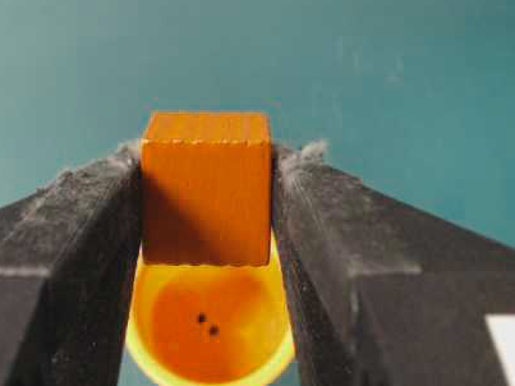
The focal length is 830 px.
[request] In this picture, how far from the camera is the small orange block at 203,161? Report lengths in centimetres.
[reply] Looks like 13.8 cm.
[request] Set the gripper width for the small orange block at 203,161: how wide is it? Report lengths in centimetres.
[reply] 2.1 cm or so.
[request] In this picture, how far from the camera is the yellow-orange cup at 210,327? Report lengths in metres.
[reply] It's roughly 0.324 m from the lens.
